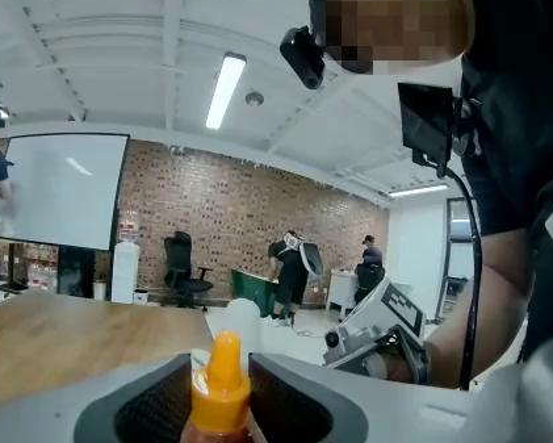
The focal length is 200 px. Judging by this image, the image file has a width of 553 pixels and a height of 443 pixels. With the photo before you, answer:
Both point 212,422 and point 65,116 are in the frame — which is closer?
point 212,422

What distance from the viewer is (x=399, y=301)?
18.9cm

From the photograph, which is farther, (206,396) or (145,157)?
(145,157)

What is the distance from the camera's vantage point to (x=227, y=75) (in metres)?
1.653

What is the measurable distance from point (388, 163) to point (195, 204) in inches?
136.63

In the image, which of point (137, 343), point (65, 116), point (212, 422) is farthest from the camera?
point (65, 116)

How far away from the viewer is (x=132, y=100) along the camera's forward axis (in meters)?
2.276

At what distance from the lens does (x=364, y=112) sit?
266.4 cm

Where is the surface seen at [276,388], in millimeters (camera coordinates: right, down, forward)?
(4, 70, 67)

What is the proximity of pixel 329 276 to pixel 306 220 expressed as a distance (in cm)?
125.9

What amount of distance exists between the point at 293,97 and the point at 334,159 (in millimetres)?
1822

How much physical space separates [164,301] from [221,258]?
1124mm

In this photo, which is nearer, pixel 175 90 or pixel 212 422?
pixel 212 422

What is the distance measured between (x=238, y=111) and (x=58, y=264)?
3.277 meters

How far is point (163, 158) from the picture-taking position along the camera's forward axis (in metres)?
2.808

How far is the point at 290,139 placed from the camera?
11.588 feet

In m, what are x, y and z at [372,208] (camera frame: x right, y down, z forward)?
(2.371, -0.366, 4.993)

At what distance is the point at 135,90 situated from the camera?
2104mm

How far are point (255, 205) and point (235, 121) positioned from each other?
141.2 centimetres

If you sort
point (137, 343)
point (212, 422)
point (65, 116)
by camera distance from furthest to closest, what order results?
point (65, 116) > point (137, 343) > point (212, 422)

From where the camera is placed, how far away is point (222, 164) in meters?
3.275

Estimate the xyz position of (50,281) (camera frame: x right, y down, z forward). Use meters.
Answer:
(-2.799, 0.643, 1.389)

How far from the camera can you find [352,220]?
4582 millimetres
